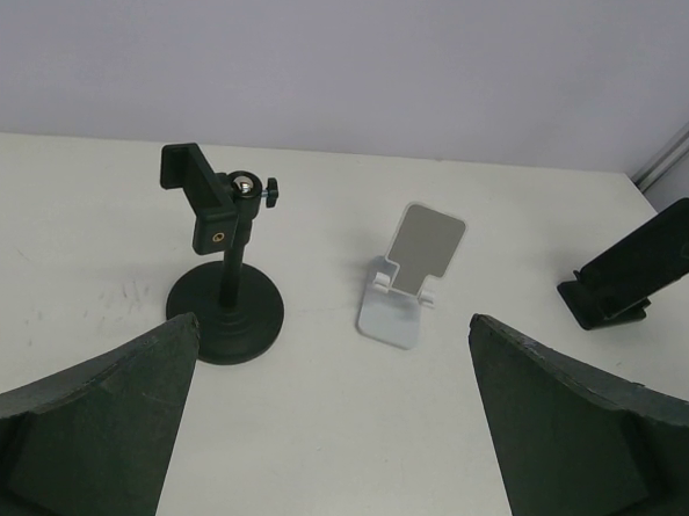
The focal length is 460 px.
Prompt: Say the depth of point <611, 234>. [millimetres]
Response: roughly 709 millimetres

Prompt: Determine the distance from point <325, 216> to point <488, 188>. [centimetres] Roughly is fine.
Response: roughly 28 centimetres

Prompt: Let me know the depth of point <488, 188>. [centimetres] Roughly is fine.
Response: roughly 69 centimetres

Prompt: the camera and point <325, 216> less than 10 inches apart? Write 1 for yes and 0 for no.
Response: 0

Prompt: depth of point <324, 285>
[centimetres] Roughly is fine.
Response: roughly 50 centimetres

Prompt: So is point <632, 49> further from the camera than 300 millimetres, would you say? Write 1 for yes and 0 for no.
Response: 1

